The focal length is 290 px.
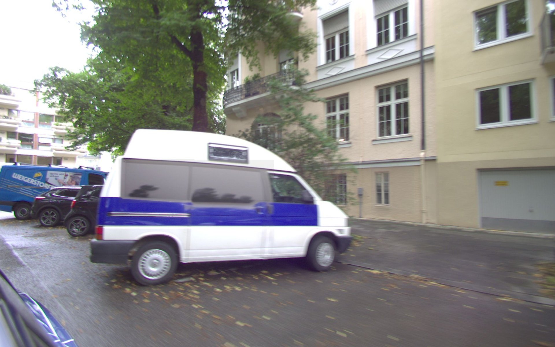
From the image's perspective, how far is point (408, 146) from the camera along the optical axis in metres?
11.8

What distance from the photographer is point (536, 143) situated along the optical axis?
358 inches

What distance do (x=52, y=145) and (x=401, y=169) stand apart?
4314 centimetres

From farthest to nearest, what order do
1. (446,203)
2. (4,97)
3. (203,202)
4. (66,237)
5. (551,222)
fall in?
(4,97) → (446,203) → (551,222) → (66,237) → (203,202)

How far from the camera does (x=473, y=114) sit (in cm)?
1025

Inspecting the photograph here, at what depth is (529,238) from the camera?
7.95 metres

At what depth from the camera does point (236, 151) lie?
6041mm

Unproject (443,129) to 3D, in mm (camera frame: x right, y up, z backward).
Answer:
(6432, 1574, -10877)

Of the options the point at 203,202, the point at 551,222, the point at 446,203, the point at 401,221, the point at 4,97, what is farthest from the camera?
the point at 4,97

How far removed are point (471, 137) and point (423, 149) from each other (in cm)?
159

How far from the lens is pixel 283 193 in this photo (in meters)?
5.12

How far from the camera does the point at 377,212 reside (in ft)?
40.8

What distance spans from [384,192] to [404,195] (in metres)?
0.81

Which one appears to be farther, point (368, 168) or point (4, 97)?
point (4, 97)

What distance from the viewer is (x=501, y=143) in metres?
9.71

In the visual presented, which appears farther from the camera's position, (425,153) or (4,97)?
(4,97)

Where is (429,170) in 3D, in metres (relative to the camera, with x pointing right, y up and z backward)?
(6.04, 0.07, -11.14)

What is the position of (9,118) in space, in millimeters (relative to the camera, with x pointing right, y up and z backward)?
(-32042, 6367, -35001)

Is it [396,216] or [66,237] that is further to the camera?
[396,216]

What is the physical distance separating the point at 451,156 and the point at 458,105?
1.82 metres

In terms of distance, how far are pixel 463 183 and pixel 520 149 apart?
1.92 metres

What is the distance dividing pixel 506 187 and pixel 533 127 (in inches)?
79.3

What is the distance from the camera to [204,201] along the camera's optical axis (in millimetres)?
4518
